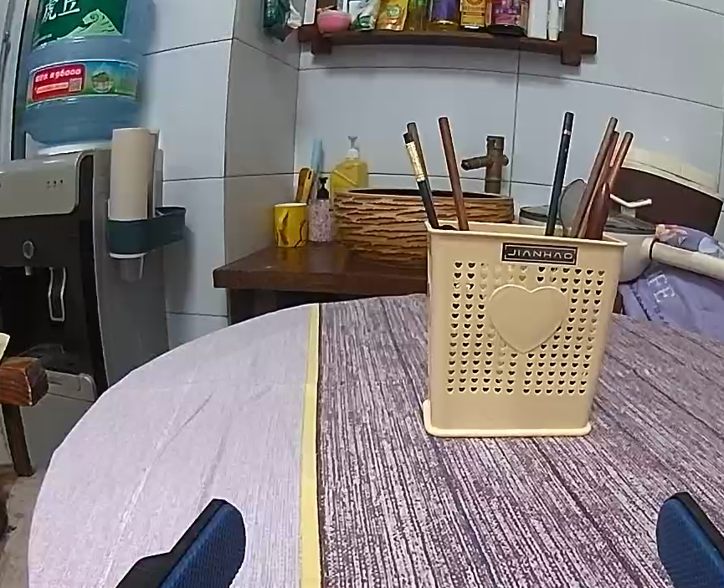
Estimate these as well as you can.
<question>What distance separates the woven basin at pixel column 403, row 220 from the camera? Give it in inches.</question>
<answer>It's about 37.1 in away.</answer>
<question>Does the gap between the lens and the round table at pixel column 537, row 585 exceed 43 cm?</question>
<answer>No</answer>
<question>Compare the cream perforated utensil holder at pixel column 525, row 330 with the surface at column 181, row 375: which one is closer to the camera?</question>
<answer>The cream perforated utensil holder at pixel column 525, row 330 is in front.</answer>
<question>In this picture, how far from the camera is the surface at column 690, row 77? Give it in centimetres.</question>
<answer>About 110.4 cm from the camera.</answer>
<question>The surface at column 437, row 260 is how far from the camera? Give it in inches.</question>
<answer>The camera is 13.4 in from the surface at column 437, row 260.</answer>
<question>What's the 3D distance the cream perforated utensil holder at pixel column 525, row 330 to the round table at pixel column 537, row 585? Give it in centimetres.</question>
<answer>Straight line: 18.1 cm.</answer>
